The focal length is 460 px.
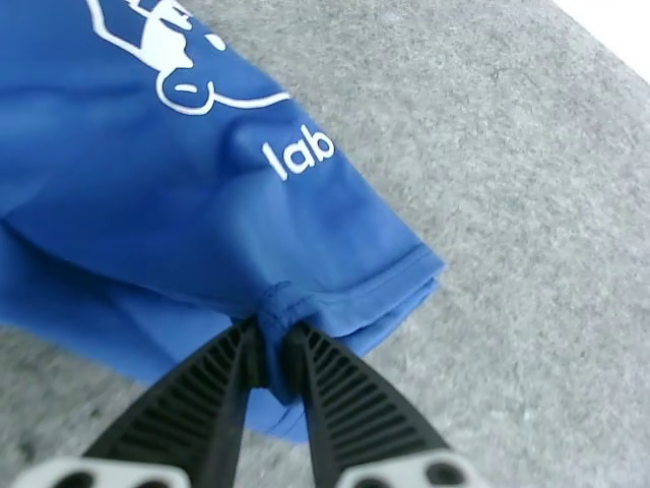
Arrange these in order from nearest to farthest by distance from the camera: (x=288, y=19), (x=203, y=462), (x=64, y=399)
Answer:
(x=203, y=462)
(x=64, y=399)
(x=288, y=19)

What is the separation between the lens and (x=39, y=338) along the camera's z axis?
0.625 ft

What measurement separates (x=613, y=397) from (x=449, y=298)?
10.8cm

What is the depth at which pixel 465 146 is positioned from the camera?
0.274 m

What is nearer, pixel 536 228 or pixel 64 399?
pixel 64 399

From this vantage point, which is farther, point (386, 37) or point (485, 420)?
point (386, 37)

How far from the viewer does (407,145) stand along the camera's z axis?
263mm

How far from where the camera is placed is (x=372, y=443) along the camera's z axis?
0.272ft

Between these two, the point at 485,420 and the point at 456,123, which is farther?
the point at 456,123

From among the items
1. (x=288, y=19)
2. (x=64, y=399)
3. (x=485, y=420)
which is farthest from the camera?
(x=288, y=19)

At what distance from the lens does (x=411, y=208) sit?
0.252 metres

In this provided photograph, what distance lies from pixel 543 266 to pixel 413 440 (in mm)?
212

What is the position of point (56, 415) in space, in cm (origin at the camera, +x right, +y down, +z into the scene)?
(-11.1, 6.9, 18.4)

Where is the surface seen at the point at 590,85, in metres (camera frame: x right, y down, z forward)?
(0.177, -0.108, 0.316)

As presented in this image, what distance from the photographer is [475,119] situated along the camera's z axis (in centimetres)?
28.1

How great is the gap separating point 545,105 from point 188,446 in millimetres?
301

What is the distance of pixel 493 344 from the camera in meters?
0.242

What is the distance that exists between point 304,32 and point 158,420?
9.38 inches

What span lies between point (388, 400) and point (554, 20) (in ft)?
1.092

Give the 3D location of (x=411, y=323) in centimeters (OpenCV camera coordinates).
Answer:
(4.1, 4.1, 23.4)

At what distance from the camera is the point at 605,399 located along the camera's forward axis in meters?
0.250

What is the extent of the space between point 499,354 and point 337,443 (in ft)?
0.594

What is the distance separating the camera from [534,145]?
0.944 ft
